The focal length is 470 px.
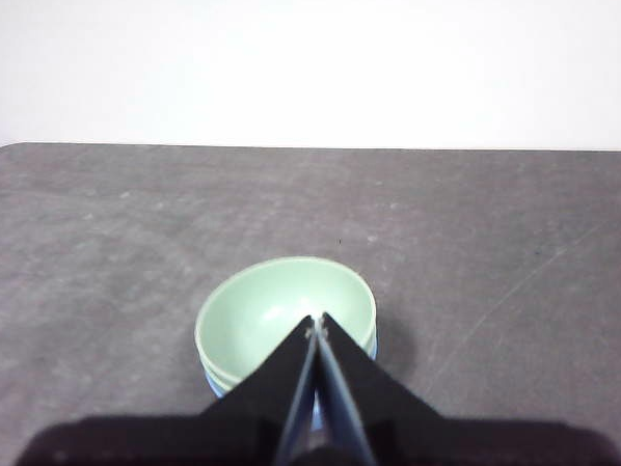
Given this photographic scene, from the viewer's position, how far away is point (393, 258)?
0.539 metres

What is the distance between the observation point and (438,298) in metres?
0.475

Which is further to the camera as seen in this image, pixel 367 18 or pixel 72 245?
pixel 367 18

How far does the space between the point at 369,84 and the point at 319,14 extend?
129mm

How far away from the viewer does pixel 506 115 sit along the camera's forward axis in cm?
72.6

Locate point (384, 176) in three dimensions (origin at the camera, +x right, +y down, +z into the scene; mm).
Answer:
(114, -86, 716)

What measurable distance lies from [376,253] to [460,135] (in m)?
0.324

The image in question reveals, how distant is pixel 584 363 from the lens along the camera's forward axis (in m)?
0.390

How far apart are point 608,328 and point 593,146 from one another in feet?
1.332

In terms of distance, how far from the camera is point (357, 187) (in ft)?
2.280

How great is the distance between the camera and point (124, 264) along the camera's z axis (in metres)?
0.582

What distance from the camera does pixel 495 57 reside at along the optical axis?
0.686m

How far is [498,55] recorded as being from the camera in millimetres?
683

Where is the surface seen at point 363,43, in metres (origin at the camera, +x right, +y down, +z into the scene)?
(0.082, -0.292, 0.721)

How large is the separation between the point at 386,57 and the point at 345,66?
67mm

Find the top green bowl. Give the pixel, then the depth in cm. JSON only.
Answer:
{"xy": [278, 307], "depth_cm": 41.8}

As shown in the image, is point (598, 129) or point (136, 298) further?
point (598, 129)

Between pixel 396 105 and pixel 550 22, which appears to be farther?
pixel 396 105
